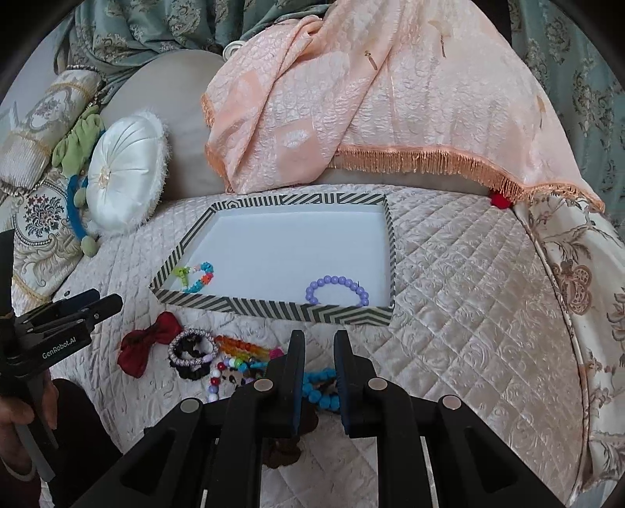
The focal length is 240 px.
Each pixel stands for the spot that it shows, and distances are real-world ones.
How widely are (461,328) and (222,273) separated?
1.065 ft

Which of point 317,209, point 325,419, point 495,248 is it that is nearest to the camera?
point 325,419

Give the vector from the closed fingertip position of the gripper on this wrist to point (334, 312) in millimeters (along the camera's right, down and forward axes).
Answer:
(18, -1, 112)

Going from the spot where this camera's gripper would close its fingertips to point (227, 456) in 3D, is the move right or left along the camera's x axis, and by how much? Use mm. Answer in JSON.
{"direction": "left", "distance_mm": 23}

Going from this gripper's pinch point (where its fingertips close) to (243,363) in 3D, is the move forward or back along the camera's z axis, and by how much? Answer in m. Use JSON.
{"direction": "forward", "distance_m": 0.086}

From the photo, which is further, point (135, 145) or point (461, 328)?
point (135, 145)

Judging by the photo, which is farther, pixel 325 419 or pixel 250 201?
pixel 250 201

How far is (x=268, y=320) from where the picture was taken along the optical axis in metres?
0.276

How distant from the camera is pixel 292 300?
0.951ft

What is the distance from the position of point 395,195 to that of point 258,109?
343 mm

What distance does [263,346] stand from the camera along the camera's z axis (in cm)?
25.1

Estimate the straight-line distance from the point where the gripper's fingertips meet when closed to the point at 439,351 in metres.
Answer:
0.159

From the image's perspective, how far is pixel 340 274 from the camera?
1.010ft

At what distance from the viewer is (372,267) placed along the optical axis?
12.10 inches

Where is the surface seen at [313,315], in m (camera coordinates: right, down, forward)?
(-0.002, 0.040, 0.252)

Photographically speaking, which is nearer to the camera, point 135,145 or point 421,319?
point 421,319

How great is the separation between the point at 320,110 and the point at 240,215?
0.263 meters

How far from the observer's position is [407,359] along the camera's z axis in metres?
0.218

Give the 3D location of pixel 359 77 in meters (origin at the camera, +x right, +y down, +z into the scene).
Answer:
(0.083, -0.374, 0.332)

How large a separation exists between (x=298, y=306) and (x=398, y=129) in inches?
14.92

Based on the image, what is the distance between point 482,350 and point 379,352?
0.379ft

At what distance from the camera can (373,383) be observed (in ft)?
0.254

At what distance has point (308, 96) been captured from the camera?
15.39 inches

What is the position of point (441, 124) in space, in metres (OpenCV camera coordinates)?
(0.241, -0.291, 0.343)

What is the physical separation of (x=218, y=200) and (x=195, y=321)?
0.376 metres

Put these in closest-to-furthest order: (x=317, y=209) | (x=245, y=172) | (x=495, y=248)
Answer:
(x=495, y=248) < (x=317, y=209) < (x=245, y=172)

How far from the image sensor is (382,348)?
9.11 inches
